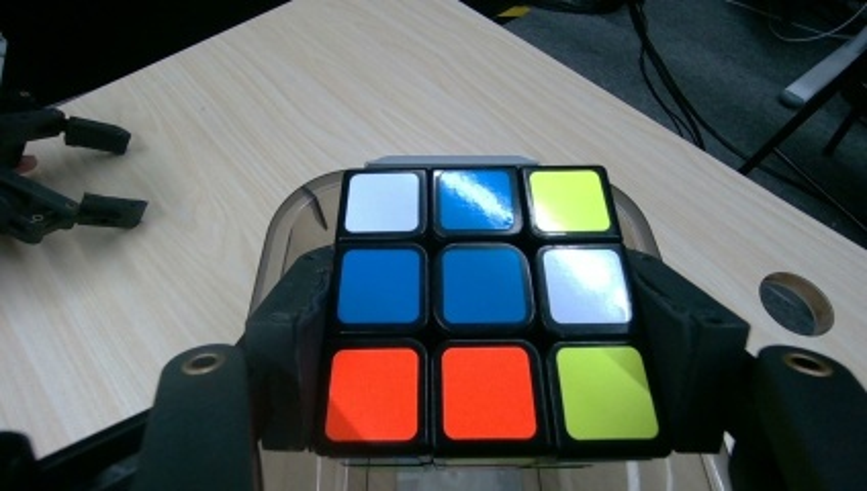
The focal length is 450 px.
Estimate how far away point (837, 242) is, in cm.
34.4
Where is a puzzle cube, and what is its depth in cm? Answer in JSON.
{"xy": [481, 307], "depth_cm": 8.3}
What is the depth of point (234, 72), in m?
0.433
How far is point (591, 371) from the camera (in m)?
0.076
